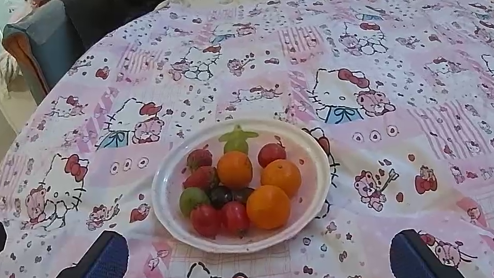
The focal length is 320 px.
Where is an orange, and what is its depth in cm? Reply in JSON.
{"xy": [266, 208], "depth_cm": 30.5}
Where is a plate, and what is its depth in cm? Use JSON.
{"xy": [304, 151], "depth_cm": 38.3}
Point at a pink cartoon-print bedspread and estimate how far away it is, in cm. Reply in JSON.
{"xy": [454, 123], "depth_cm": 35.2}
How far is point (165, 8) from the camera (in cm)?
85.1
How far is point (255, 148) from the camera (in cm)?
40.9
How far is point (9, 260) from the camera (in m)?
0.269
